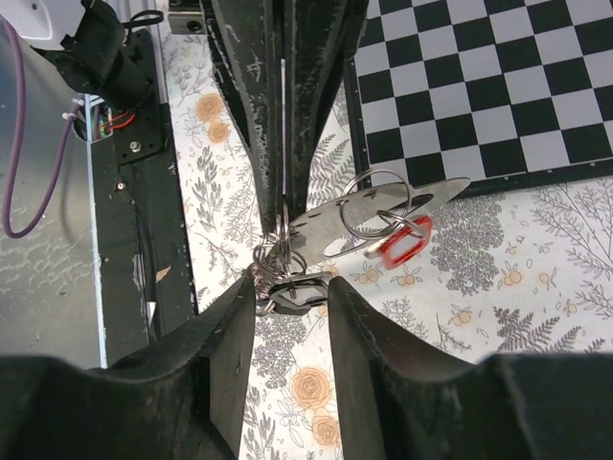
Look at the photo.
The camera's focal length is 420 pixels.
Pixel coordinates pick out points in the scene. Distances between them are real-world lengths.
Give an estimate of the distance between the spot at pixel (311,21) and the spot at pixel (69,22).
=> 40.1 centimeters.
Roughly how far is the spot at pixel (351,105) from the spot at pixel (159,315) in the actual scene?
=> 32.2 centimeters.
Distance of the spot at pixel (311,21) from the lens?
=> 11.8 centimeters.
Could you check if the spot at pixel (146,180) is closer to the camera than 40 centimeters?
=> No.
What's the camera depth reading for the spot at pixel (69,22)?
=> 40.4 centimeters.
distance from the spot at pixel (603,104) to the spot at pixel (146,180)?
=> 50.0 centimeters.
